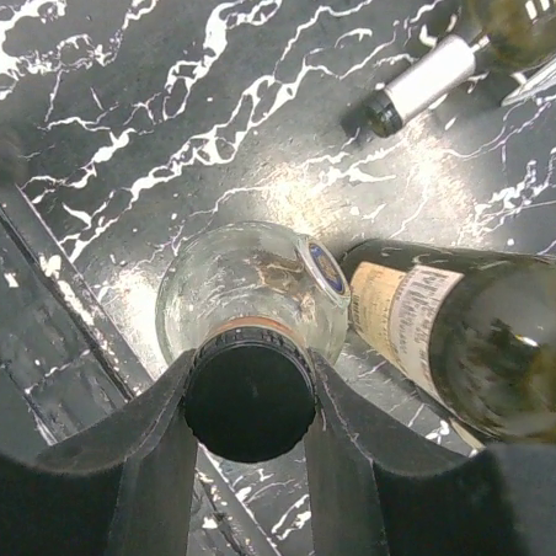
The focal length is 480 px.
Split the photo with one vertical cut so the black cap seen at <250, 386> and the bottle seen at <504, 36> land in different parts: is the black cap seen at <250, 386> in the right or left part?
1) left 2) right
1
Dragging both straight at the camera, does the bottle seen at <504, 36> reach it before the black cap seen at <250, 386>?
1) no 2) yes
1
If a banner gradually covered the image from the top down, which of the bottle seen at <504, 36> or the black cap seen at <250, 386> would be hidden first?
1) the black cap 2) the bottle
2
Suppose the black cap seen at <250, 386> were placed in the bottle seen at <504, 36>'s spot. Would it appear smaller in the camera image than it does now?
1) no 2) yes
2
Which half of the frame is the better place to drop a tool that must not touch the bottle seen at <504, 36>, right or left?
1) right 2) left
2
